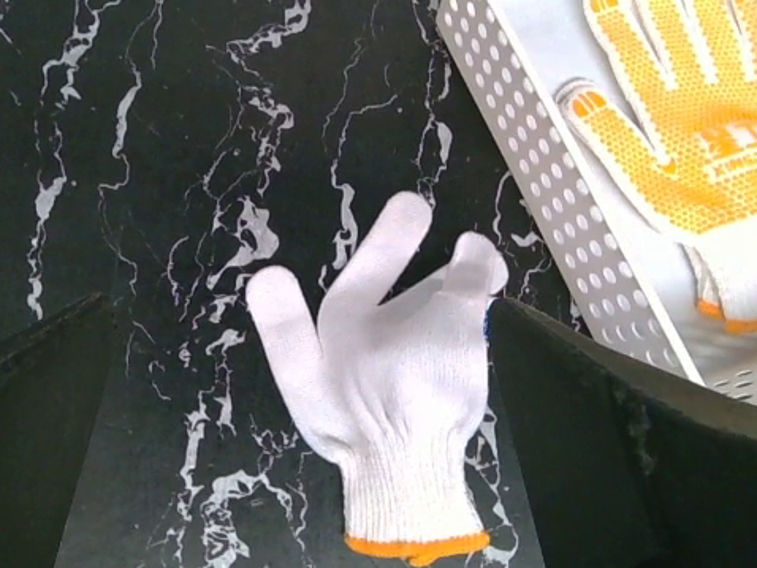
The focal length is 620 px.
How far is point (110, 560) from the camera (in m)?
0.320
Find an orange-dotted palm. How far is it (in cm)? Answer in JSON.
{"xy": [697, 133], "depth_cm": 36.5}
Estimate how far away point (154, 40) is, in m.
0.398
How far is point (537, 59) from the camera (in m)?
0.397
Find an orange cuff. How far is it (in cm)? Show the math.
Pixel: (417, 548)
Opposite edges: (359, 553), (485, 548)
Apparent size = √((485 - 359)² + (553 - 548)²) = 126 px
Real size ≈ 6.2 cm
Distance = focal length × real size / apparent size = 620 × 6.2 / 126 = 30.5 cm
